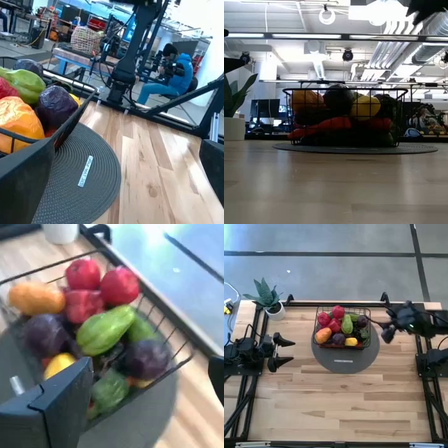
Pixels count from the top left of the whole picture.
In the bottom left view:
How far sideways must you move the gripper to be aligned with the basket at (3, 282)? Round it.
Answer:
0.23 m left
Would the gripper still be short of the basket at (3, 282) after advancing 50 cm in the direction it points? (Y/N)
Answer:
N
